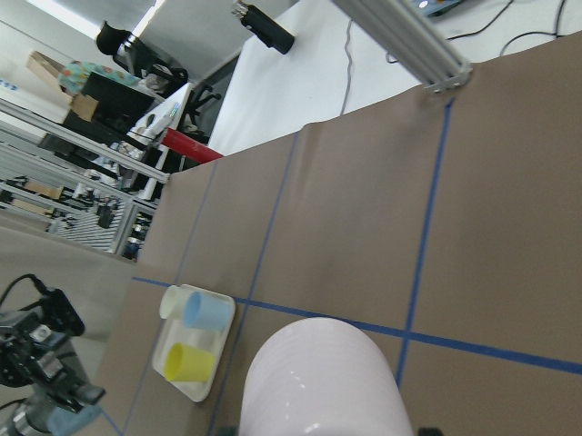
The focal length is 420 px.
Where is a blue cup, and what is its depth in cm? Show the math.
Position in the image: (206, 312)
Edge pixels: (184, 306), (229, 318)
Apparent span = sqrt((229 - 184)**2 + (318 - 306)**2) = 47 px
Physical span ~ 9.8 cm
Depth = focal length * physical span / apparent span = 420 * 9.8 / 47 = 87.6 cm
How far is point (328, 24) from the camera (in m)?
1.270
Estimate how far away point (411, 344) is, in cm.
53.8
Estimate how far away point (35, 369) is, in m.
0.544
